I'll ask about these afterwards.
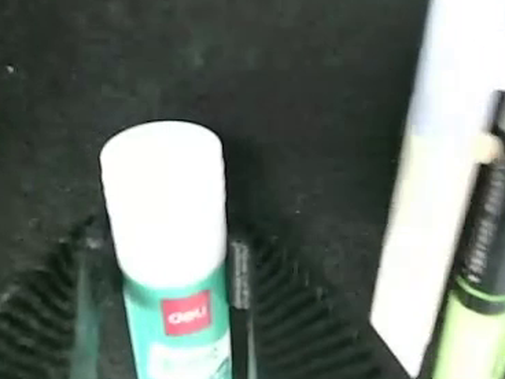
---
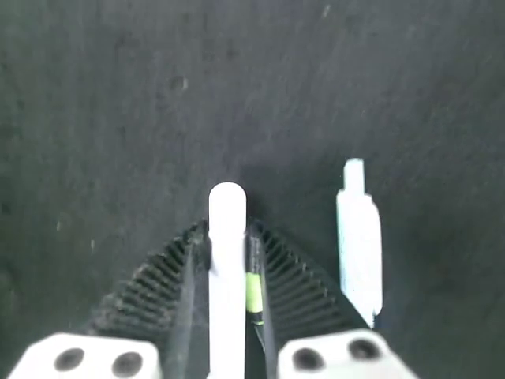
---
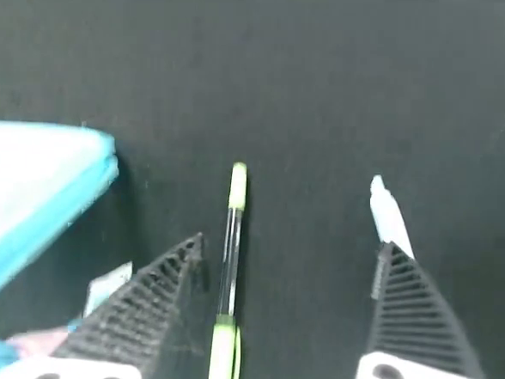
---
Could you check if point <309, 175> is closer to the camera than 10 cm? no
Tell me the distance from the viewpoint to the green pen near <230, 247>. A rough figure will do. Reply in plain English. Somewhere near 23 cm.
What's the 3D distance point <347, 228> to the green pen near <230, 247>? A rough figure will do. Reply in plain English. Just about 7 cm.
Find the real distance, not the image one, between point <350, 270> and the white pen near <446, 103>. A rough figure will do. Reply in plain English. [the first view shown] Close to 4 cm.
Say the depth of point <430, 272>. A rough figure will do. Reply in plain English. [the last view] Its depth is about 23 cm.
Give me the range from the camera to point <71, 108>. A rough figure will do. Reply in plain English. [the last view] Estimated at 28 cm.
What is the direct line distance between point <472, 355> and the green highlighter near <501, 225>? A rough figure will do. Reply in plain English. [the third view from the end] Somewhere around 3 cm.
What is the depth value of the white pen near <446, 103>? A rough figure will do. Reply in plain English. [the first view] I'd say 11 cm.
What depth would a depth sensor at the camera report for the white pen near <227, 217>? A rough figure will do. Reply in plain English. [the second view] 12 cm.
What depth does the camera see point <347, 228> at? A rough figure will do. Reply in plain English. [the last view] Roughly 24 cm.
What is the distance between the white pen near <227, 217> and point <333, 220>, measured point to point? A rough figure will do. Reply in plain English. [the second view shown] Best guess: 4 cm.
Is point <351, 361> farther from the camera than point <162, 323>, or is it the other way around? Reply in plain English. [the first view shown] Looks like point <162, 323>.
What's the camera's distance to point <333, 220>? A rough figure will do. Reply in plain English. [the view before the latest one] That's 13 cm.
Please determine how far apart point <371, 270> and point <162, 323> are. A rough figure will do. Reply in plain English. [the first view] About 5 cm, straight-line.
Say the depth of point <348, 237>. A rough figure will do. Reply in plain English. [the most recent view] Point <348, 237> sits about 24 cm away.
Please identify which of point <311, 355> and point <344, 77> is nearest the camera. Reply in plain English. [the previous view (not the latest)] Going with point <311, 355>.
